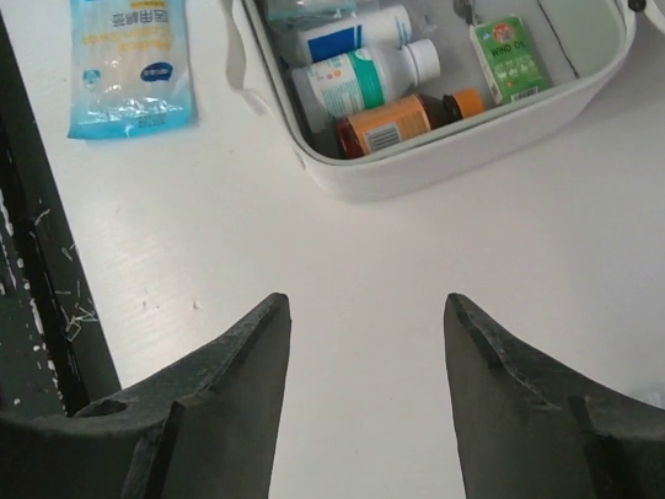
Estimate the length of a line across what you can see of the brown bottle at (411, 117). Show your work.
True span ≈ 10.3 cm
Opposite edges: (339, 142), (479, 94)
Apparent span = √((479 - 339)² + (142 - 94)²) = 148 px
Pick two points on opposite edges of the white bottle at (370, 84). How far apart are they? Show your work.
True span ≈ 4.0 cm
Opposite edges: (358, 49), (379, 106)
Apparent span = √((379 - 358)² + (106 - 49)²) = 61 px
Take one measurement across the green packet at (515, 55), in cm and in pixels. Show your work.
True span ≈ 3.9 cm
Opposite edges: (483, 68), (534, 49)
Apparent span = √((534 - 483)² + (68 - 49)²) = 54 px
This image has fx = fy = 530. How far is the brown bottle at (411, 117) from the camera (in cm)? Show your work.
Depth = focal length · true span / apparent span = 530 · 10.3 / 148 = 36.9 cm
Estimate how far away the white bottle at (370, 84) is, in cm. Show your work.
Depth = focal length · true span / apparent span = 530 · 4.0 / 61 = 34.8 cm
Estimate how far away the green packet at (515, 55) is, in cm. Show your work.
Depth = focal length · true span / apparent span = 530 · 3.9 / 54 = 38.3 cm
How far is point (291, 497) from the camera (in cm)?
35.7
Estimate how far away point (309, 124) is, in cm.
36.2
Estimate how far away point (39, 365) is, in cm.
37.6
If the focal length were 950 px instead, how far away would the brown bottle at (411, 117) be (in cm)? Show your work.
Depth = focal length · true span / apparent span = 950 · 10.3 / 148 = 66.1 cm
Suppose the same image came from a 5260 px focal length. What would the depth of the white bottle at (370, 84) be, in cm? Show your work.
Depth = focal length · true span / apparent span = 5260 · 4.0 / 61 = 344.9 cm
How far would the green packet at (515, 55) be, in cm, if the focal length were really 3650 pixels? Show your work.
Depth = focal length · true span / apparent span = 3650 · 3.9 / 54 = 263.6 cm
